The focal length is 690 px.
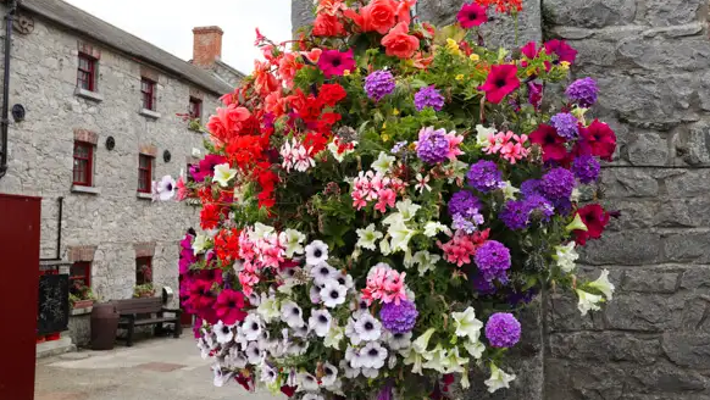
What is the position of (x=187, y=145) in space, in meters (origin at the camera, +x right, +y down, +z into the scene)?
(-4.50, -1.46, 18.51)

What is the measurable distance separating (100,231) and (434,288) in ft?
45.1

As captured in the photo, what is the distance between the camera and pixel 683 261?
3343mm

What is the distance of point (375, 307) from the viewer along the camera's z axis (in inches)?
77.7

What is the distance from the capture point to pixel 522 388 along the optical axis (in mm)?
3003

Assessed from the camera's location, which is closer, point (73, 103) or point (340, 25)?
point (340, 25)

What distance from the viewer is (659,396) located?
10.9 feet

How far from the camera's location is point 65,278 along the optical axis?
41.4 ft

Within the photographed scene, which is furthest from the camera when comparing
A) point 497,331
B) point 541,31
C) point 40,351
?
point 40,351

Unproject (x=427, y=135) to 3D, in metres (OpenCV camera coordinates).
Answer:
(0.21, -0.18, 1.98)

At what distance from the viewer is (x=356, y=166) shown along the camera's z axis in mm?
2137

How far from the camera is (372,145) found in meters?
2.08

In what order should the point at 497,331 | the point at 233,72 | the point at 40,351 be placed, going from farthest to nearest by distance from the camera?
the point at 233,72 → the point at 40,351 → the point at 497,331

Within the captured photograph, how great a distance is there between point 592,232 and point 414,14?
1457mm

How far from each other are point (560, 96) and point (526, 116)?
1.06 m

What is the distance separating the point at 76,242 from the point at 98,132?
2471mm

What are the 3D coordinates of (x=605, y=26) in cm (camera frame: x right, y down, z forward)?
(123, -85, 340)

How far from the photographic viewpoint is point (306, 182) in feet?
7.16

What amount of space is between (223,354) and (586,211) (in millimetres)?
1330

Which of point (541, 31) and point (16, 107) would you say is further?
point (16, 107)

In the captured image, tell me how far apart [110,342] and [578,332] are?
11.9 m

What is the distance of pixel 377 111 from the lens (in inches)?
84.9

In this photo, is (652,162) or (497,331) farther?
(652,162)
